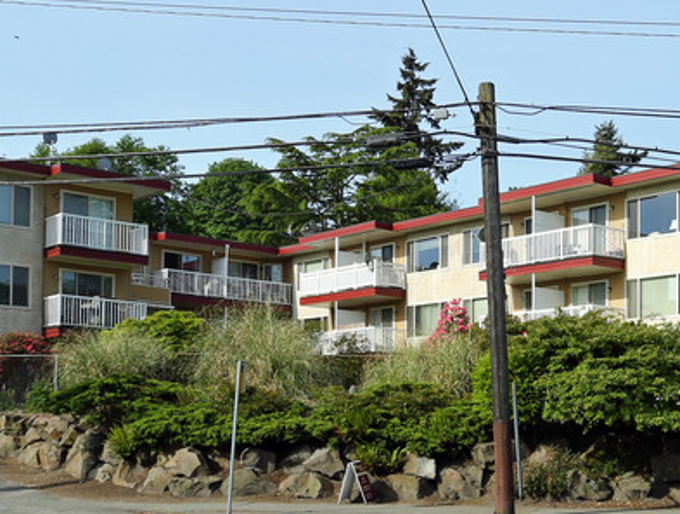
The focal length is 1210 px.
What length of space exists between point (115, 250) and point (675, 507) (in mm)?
27277

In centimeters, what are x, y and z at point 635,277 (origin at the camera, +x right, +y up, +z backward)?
(969, -67, -3891)

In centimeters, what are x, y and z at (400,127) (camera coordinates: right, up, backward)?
(330, 698, -6556)

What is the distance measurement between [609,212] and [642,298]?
11.9ft

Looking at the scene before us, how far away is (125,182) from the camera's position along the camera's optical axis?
45.0 meters

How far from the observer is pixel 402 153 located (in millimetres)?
62840

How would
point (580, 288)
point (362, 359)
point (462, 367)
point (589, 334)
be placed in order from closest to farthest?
point (589, 334) → point (462, 367) → point (362, 359) → point (580, 288)

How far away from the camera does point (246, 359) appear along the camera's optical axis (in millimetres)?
27732

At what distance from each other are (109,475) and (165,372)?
4.26 metres

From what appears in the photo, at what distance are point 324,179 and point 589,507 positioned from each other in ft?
156

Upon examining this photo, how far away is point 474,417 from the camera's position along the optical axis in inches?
895

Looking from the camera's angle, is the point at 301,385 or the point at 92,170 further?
the point at 92,170

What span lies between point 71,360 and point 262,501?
7988 mm

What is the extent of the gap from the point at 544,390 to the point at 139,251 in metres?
25.7

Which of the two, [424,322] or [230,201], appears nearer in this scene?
[424,322]

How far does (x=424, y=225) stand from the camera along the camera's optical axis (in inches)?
1868

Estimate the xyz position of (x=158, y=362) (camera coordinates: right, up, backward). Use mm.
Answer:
(-4107, -2438, -28741)

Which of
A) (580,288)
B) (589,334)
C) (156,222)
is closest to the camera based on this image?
(589,334)

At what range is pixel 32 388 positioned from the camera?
31234 mm

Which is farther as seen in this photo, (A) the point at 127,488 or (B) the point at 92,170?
(B) the point at 92,170

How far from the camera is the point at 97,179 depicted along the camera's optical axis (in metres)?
39.2

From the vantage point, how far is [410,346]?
94.9 ft

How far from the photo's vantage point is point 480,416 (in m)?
22.7
